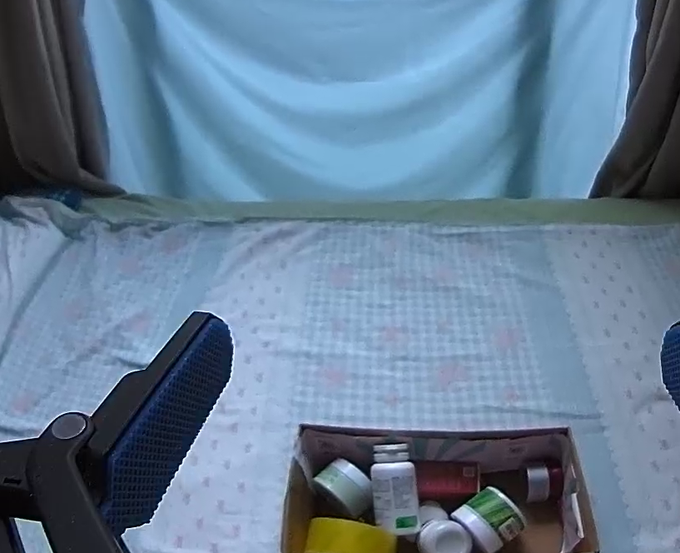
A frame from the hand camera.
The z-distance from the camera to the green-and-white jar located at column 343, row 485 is 54.0 cm.
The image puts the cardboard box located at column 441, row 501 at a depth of 56.3 cm.
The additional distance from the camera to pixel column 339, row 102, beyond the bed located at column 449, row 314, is 31.4 cm.
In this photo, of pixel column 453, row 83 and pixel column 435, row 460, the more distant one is pixel column 453, row 83.
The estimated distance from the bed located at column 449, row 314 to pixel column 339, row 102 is 57.2 cm.
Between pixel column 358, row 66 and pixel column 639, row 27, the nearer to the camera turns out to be pixel column 639, row 27.
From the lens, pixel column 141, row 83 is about 113.8 cm away.
